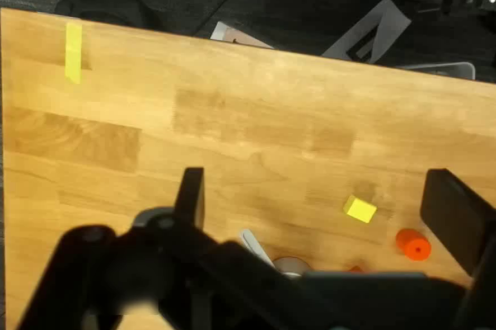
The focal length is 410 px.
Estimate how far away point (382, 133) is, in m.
0.59
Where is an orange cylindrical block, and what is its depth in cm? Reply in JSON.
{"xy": [412, 243], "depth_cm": 59.0}
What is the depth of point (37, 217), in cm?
70.7
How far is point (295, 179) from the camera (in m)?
0.62
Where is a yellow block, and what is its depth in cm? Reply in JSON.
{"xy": [360, 209], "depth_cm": 59.4}
